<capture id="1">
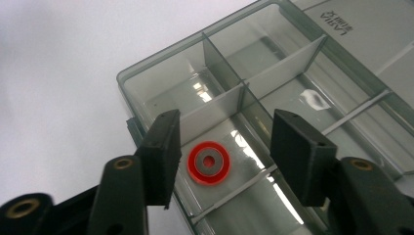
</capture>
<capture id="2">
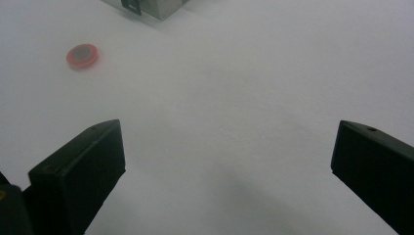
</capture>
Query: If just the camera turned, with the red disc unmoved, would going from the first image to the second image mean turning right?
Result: Yes
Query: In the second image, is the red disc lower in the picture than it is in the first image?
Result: No
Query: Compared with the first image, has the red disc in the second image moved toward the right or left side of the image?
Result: Left
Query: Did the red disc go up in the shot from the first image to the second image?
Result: Yes
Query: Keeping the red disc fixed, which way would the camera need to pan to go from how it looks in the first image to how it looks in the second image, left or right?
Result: Right
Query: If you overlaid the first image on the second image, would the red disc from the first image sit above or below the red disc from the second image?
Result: Below
